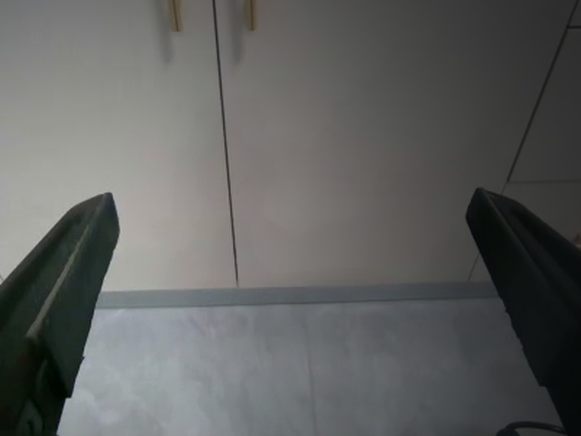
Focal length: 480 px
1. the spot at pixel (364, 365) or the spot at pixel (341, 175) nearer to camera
The spot at pixel (341, 175).
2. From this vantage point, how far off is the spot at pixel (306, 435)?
769 millimetres.
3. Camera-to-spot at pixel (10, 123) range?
581 millimetres.
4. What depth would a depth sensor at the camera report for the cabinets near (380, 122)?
642 millimetres.
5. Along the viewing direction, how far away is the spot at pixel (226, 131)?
627 millimetres.
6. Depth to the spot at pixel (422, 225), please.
781 millimetres.
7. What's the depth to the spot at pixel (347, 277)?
860 millimetres.
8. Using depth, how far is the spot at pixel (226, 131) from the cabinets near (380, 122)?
207 millimetres.
